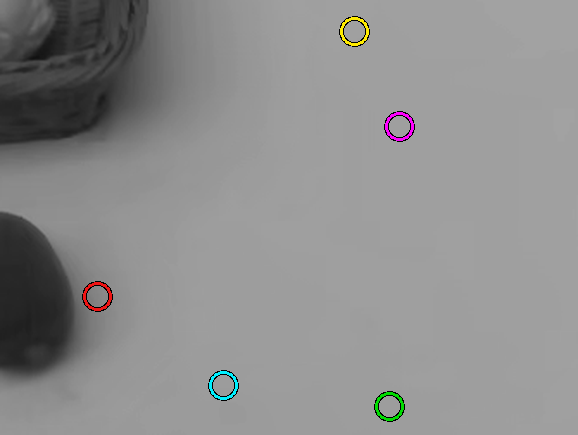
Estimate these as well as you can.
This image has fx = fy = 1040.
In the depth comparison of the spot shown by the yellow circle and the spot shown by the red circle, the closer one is the spot shown by the red circle.
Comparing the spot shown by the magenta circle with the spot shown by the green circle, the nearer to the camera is the spot shown by the green circle.
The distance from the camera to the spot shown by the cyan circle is 43.8 cm.
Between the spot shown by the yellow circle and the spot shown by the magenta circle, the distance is 8.8 cm.
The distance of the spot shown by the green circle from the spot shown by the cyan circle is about 6.9 cm.
